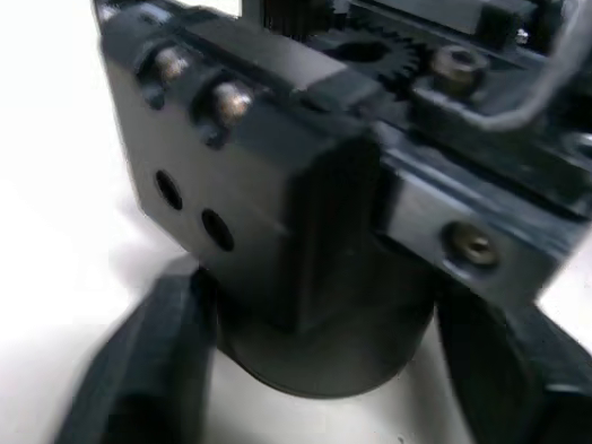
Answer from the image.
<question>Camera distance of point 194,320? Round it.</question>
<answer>The distance between the camera and point 194,320 comes out to 0.07m.</answer>
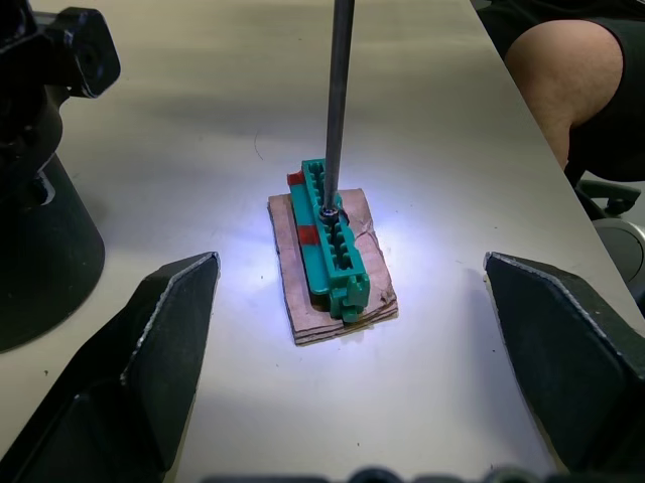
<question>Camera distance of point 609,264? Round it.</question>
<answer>The distance between the camera and point 609,264 comes out to 0.11m.</answer>
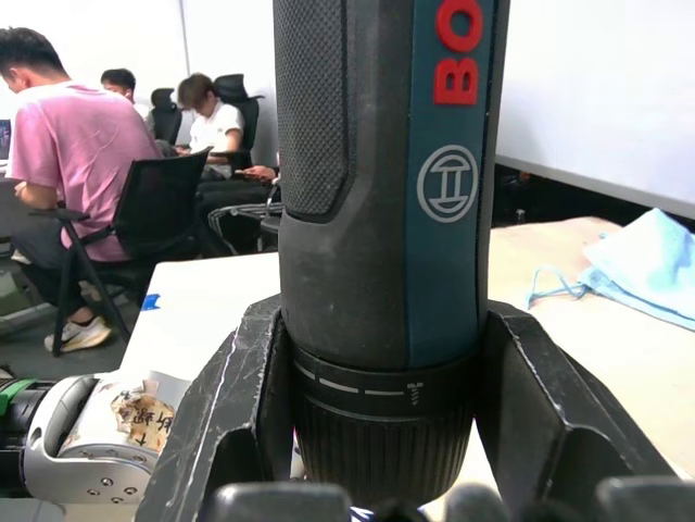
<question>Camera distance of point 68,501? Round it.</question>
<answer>The distance between the camera and point 68,501 comes out to 0.20m.</answer>
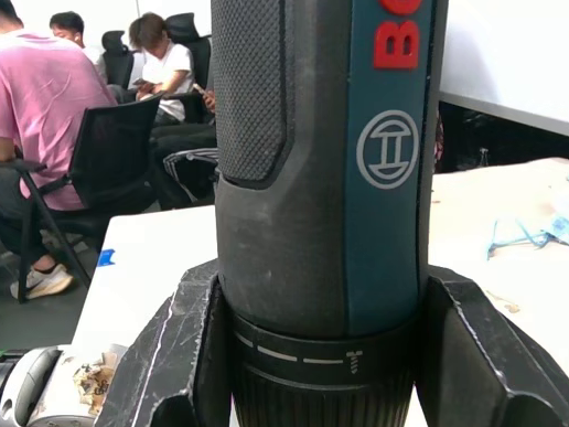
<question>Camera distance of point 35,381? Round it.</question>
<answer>The distance between the camera and point 35,381 comes out to 0.22m.</answer>
